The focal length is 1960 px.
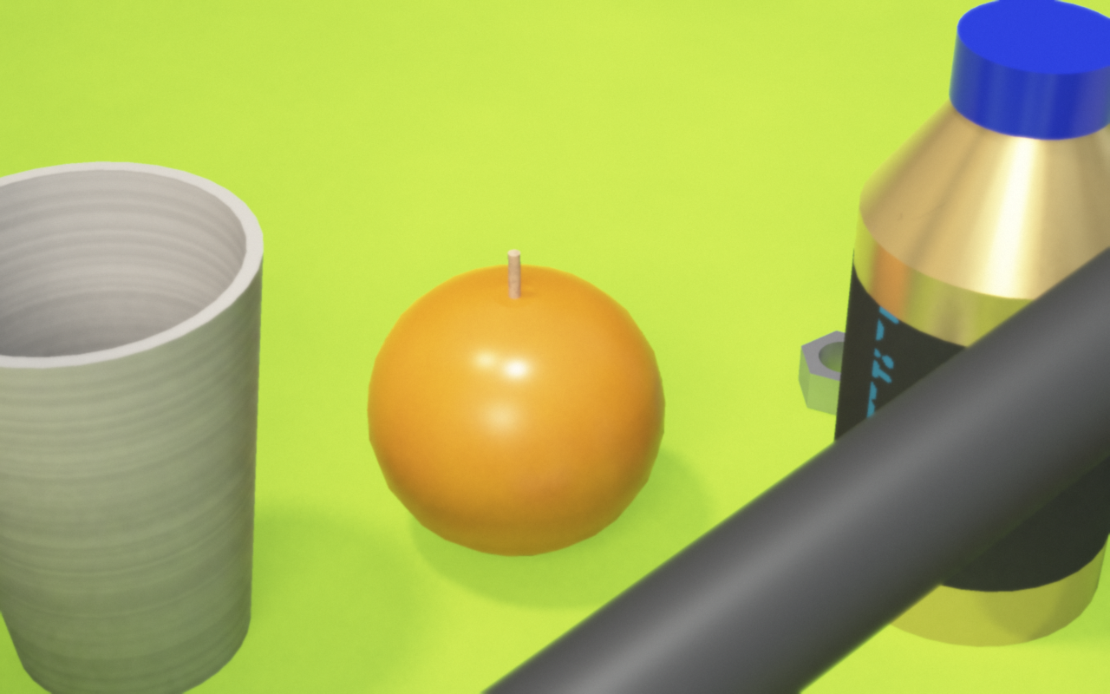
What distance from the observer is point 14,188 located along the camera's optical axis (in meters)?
0.372

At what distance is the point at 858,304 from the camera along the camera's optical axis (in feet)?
1.233

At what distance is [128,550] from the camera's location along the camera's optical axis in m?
0.354

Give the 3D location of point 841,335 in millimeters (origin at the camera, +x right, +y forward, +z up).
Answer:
(68, 467, 3)

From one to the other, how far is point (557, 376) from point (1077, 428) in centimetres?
15.6

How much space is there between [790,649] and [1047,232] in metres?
0.147

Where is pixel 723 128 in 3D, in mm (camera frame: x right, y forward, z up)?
(49, 571, 63)

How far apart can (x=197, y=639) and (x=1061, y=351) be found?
0.197 metres

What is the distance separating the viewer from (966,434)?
23.7cm

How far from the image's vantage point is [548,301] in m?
0.395

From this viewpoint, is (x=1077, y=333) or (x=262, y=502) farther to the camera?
(x=262, y=502)

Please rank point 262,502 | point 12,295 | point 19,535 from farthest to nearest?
1. point 262,502
2. point 12,295
3. point 19,535

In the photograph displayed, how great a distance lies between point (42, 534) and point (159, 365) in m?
0.044

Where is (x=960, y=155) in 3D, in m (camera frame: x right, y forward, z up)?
(0.073, 0.352, 0.034)

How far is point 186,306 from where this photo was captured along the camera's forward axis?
38.5 centimetres

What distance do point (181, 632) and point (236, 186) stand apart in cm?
19.7

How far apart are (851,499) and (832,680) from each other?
166 mm

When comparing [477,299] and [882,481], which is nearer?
[882,481]

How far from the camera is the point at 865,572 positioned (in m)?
0.228

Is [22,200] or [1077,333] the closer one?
[1077,333]

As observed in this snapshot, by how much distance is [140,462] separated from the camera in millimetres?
342

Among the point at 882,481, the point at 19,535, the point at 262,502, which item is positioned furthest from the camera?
the point at 262,502

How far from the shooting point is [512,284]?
1.290 feet
